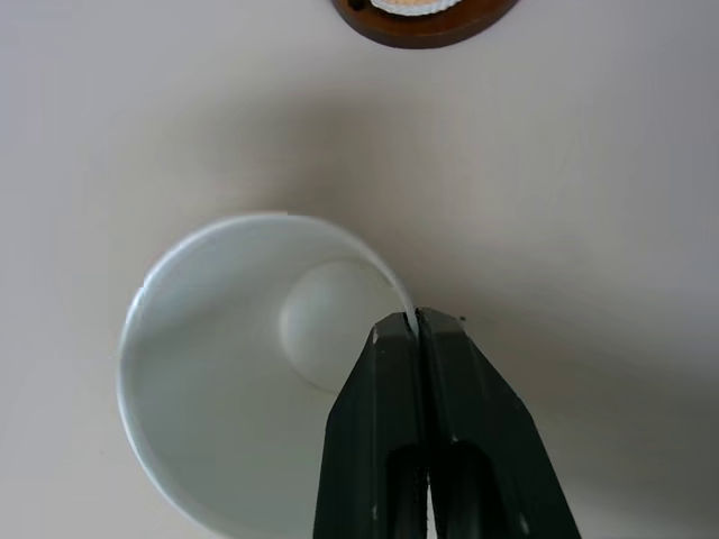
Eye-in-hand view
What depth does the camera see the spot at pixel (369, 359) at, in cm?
7.5 centimeters
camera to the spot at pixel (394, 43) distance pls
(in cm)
18.3 centimeters
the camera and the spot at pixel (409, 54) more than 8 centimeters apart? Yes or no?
yes
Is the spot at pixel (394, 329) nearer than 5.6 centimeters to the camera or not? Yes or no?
no
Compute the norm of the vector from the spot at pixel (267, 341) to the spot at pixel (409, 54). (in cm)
13.2 centimeters
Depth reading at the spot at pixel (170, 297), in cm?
10.1 centimeters
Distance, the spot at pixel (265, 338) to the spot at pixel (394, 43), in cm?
13.1 centimeters
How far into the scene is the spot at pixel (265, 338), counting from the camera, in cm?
15.2 centimeters
